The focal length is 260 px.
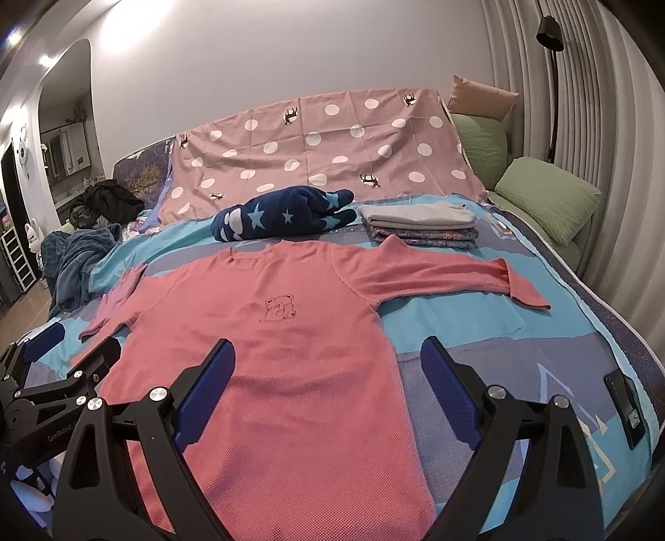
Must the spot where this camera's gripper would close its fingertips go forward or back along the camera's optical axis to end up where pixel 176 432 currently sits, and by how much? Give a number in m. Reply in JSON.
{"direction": "back", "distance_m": 0.074}

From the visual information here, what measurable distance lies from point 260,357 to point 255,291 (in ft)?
0.416

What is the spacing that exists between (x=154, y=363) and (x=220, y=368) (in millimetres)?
249

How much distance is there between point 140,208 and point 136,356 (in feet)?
3.609

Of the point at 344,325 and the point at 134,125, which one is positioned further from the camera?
the point at 134,125

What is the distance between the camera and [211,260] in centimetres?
45.1

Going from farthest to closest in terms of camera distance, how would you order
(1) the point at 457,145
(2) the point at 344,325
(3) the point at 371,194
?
(1) the point at 457,145
(3) the point at 371,194
(2) the point at 344,325

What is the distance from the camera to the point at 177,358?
0.262 meters

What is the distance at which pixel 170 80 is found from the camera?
0.985m

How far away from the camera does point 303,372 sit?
0.244 m

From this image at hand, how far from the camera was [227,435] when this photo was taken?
7.20 inches

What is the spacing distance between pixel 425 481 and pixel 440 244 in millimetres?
398

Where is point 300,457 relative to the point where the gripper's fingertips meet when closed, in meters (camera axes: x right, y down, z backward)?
(-0.025, 0.117, -0.039)

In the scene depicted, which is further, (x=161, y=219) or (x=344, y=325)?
(x=161, y=219)

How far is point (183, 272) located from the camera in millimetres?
432

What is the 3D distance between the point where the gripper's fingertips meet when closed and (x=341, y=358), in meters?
0.138

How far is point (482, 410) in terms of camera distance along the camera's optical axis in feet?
0.203

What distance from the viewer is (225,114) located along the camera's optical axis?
44.01 inches

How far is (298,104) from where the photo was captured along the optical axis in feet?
3.529

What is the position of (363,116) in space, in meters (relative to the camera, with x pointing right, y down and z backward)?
(0.163, -0.734, -1.053)

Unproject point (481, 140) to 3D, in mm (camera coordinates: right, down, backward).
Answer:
(779, -671, -1020)

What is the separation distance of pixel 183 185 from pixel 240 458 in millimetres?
1247

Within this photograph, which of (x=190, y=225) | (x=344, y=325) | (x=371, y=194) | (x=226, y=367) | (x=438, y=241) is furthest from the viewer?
(x=371, y=194)

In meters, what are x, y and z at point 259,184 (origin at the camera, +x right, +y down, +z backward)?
(-0.279, -0.346, -0.957)

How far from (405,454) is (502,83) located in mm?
1812

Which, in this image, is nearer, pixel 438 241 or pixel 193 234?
pixel 438 241

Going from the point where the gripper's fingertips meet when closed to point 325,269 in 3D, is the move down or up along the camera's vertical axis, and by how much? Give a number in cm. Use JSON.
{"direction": "up", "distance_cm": 3.8}
